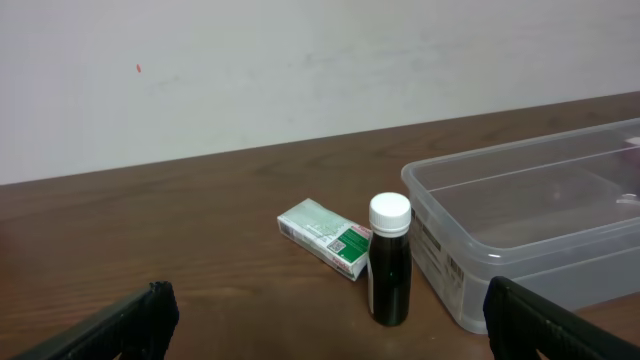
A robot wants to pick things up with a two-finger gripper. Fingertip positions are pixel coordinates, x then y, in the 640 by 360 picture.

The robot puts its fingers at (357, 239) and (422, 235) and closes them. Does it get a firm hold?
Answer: Yes

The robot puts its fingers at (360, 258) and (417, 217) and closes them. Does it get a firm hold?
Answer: Yes

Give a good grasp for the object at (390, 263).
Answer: [[355, 237], [424, 240]]

